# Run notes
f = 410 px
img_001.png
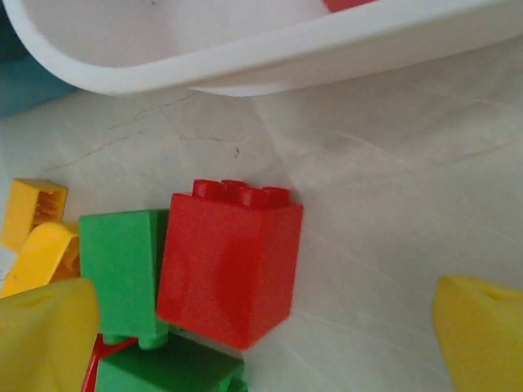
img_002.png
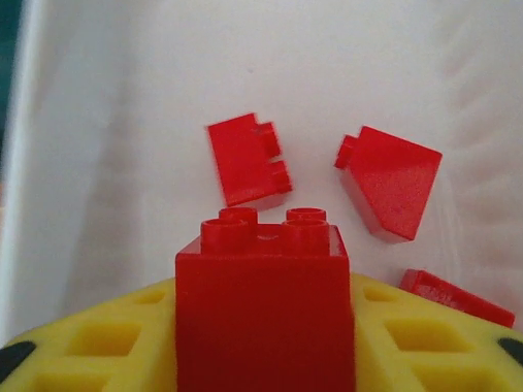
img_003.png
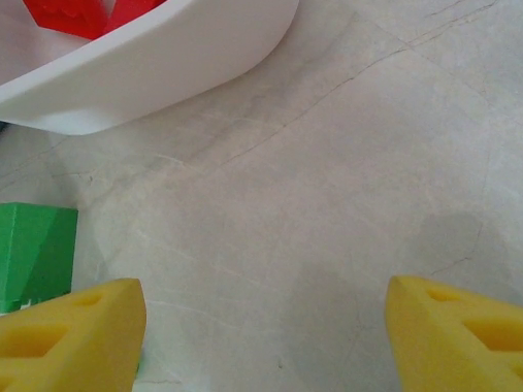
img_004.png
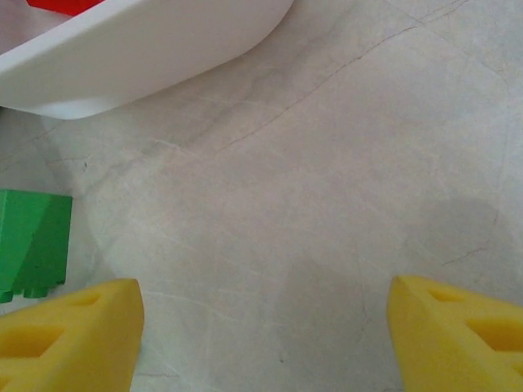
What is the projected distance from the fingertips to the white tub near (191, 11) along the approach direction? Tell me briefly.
It's 0.052m.

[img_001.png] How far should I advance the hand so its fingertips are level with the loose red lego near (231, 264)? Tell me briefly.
It's 0.018m.

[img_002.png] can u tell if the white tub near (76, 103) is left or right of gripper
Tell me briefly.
Left for the white tub near (76, 103).

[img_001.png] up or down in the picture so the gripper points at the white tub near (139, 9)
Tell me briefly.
I'd say up.

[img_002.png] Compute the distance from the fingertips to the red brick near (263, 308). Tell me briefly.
It measures 0.023m.

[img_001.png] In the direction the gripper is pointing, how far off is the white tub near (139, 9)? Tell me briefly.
0.083m or so.

